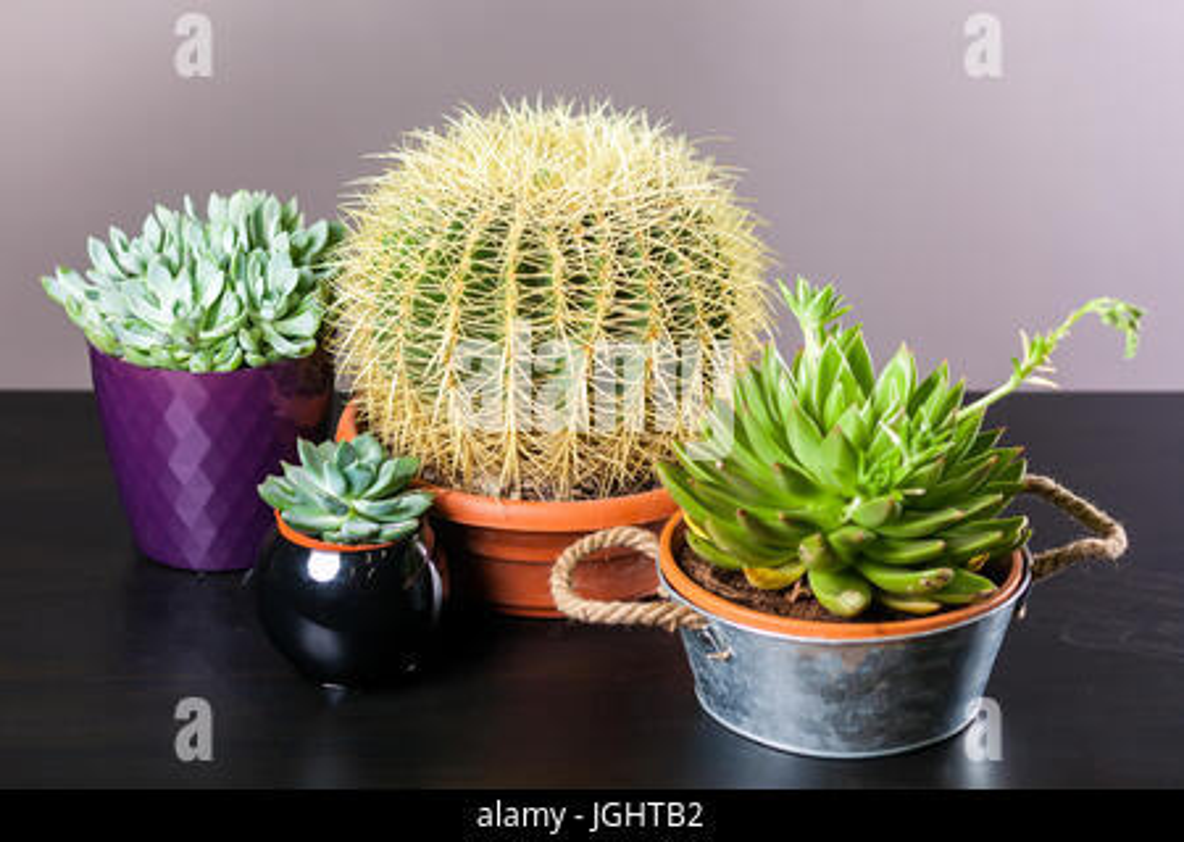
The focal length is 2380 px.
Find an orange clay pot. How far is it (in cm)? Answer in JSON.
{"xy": [535, 543], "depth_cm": 115.7}
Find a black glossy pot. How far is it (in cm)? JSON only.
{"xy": [348, 603], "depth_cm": 108.5}
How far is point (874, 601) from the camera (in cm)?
103.9
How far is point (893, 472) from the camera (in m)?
0.998
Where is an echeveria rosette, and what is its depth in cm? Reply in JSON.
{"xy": [859, 469], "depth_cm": 100.6}
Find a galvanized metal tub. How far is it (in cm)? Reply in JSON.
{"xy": [843, 672], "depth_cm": 102.1}
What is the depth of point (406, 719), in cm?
107.9
